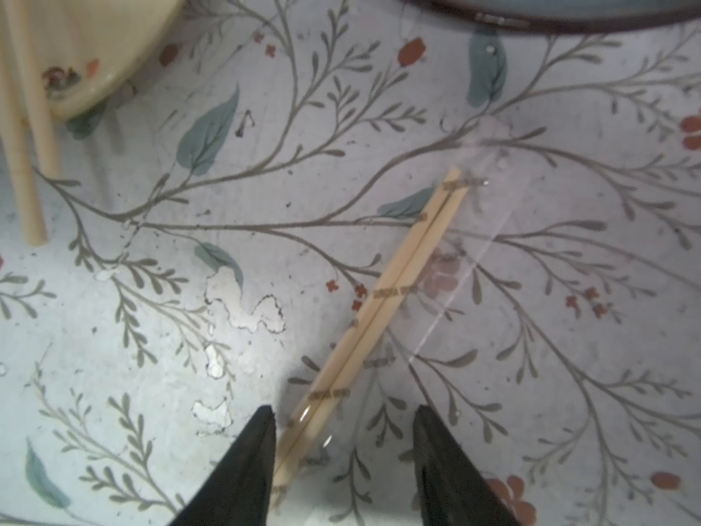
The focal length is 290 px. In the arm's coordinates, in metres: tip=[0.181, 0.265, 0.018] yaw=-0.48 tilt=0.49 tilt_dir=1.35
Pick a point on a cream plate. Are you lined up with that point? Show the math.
Cream plate: pixel (94, 37)
Spot straight below the gripper: (348, 416)
Offset right in the image: about -0.088 m
Offset up in the image: about 0.121 m
Image right, in the arm's axes = (cos(yaw), sin(yaw)) = (cos(-0.48), sin(-0.48)) = (0.887, -0.462)
Image up, in the arm's axes = (-sin(yaw), cos(yaw)) = (0.462, 0.887)
Move = offset right * image right + offset up * image up = -0.088 * (0.887, -0.462) + 0.121 * (0.462, 0.887) = (-0.022, 0.148) m
Goal = tip + move = (0.181, 0.265) + (-0.022, 0.148) = (0.159, 0.413) m
Distance to move = sqrt((-0.022)^2 + 0.148^2) = 0.150 m
Lined up (within 0.02 m)? 0.150 >= 0.02, so no
